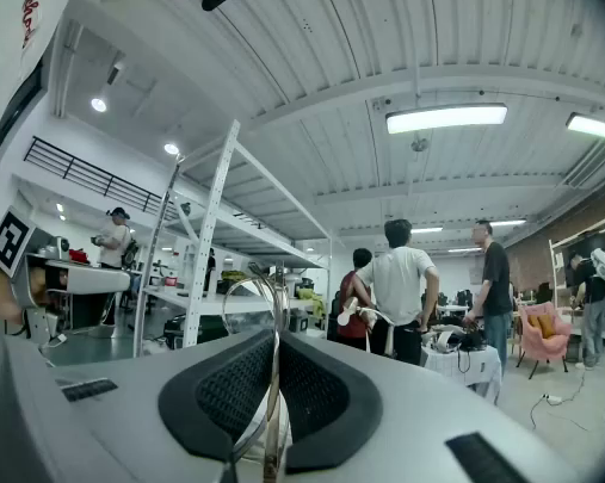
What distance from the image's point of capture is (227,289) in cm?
125.3

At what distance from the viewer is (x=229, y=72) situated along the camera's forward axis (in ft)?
3.935

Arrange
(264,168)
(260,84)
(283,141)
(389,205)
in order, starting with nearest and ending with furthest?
(264,168) → (260,84) → (283,141) → (389,205)

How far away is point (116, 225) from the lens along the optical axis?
5.241 ft

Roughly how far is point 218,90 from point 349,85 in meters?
1.266

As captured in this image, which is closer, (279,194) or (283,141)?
(279,194)

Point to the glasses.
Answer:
[271, 409]

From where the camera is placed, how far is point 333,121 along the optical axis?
5.952 feet

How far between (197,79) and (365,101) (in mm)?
1693

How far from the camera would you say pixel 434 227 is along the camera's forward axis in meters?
4.145

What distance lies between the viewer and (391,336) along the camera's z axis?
707 mm

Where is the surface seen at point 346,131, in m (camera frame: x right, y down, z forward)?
(0.554, -1.300, 1.953)

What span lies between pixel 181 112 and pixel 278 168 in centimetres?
161.2

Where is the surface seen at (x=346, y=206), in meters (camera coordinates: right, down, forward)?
(0.963, -0.743, 3.861)

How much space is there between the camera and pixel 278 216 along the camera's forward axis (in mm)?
1855

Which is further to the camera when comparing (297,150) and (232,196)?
(297,150)

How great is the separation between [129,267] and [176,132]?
2.099 m

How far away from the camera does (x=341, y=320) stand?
2.382ft
